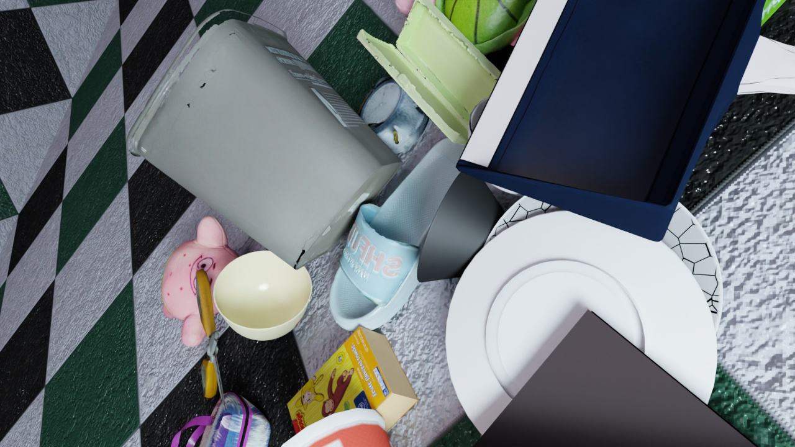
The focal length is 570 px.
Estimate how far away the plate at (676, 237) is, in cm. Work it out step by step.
Edge pixels: (500, 216), (723, 299)
Real size ≈ 19.0 cm
Size in pixels = √((723 − 500)² + (299 − 216)²) = 238 px
Depth = focal length × real size / size in pixels = 570 × 19.0 / 238 = 45.5 cm
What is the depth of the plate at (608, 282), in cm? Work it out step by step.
Edge pixels: (445, 331), (716, 331)
Real size ≈ 21.1 cm
Size in pixels = 716 − 445 = 271 px
Depth = focal length × real size / size in pixels = 570 × 21.1 / 271 = 44.4 cm
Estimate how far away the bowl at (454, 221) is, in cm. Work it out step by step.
Edge pixels: (484, 182), (424, 282)
Real size ≈ 11.1 cm
Size in pixels = √((484 − 424)² + (282 − 182)²) = 117 px
Depth = focal length × real size / size in pixels = 570 × 11.1 / 117 = 54.1 cm
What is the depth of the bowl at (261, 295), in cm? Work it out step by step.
Edge pixels: (212, 294), (311, 294)
Real size ≈ 12.6 cm
Size in pixels = 311 − 212 = 99 px
Depth = focal length × real size / size in pixels = 570 × 12.6 / 99 = 72.5 cm
